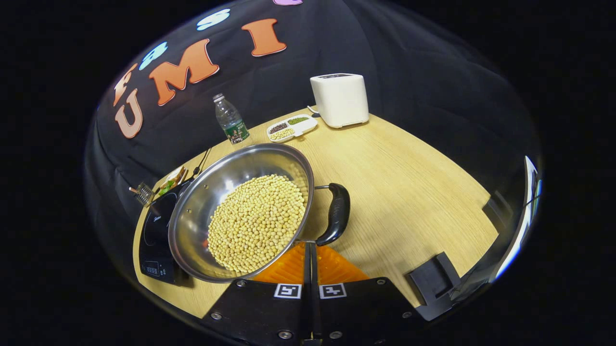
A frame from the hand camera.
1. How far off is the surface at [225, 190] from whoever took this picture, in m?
0.278
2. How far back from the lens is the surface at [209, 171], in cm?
26.2
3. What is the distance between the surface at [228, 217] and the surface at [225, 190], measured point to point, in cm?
7.3
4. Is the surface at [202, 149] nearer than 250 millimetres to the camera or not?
no
